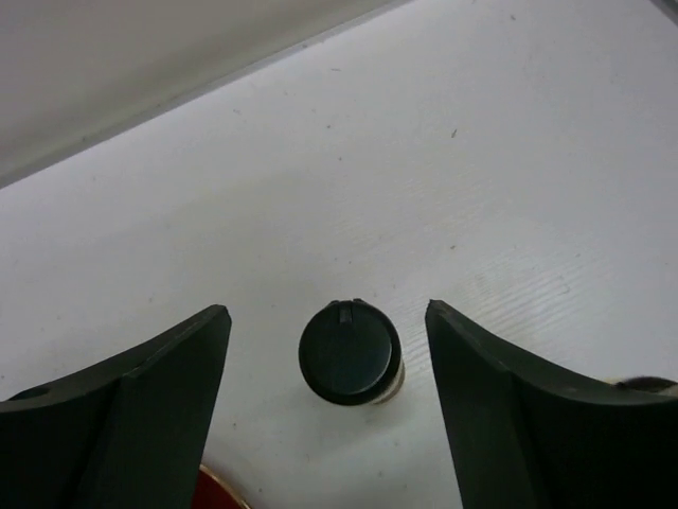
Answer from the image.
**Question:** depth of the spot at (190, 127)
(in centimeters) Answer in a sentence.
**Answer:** The depth of the spot at (190, 127) is 35.5 cm.

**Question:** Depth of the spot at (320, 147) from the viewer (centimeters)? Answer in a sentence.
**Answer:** Looking through the camera, the spot at (320, 147) is about 32.5 cm away.

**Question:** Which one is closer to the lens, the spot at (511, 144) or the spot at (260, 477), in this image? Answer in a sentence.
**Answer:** Between the spot at (511, 144) and the spot at (260, 477), the one that comes first in depth is the spot at (260, 477).

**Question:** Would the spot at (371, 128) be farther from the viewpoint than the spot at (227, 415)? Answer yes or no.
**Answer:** Yes.

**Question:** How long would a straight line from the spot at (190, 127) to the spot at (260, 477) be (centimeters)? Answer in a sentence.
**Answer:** The distance separating the spot at (190, 127) and the spot at (260, 477) is roughly 27.7 cm.

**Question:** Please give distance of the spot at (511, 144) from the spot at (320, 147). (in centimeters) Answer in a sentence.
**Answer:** The direct distance between the spot at (511, 144) and the spot at (320, 147) works out to 14.1 cm.

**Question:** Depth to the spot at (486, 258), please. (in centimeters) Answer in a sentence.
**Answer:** The distance between the lens and the spot at (486, 258) is 27.3 cm.

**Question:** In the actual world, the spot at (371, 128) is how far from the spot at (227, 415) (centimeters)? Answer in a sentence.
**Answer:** The spot at (371, 128) and the spot at (227, 415) sit about 23.0 cm from each other.

